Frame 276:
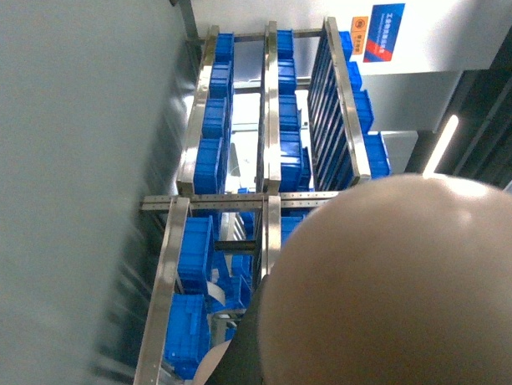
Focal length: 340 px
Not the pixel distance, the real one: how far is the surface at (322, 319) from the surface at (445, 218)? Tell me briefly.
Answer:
roughly 32 millimeters
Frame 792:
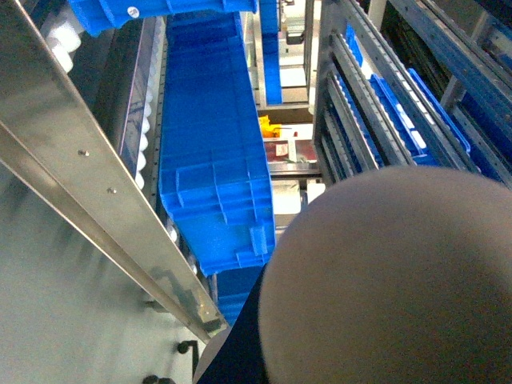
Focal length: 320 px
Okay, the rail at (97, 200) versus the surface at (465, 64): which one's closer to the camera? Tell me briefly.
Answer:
The rail at (97, 200) is the nearer one.
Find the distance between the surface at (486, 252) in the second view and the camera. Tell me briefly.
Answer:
Close to 62 millimeters.
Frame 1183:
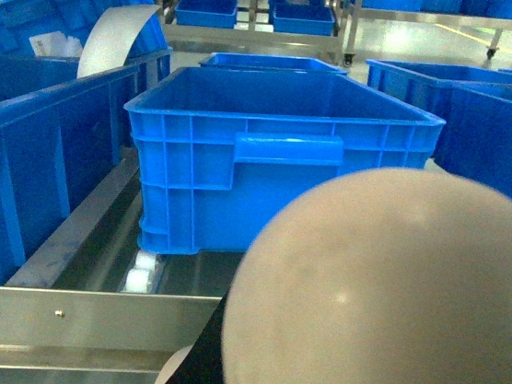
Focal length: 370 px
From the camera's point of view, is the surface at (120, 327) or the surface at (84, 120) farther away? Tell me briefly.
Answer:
That would be the surface at (84, 120).
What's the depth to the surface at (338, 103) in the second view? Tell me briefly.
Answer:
Roughly 1255 millimeters.
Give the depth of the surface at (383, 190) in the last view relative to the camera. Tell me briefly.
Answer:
It's about 77 millimeters away.
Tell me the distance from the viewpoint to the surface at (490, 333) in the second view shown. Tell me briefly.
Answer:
57 millimeters.
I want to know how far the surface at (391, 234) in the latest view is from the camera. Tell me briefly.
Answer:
The surface at (391, 234) in the latest view sits about 69 millimeters away.
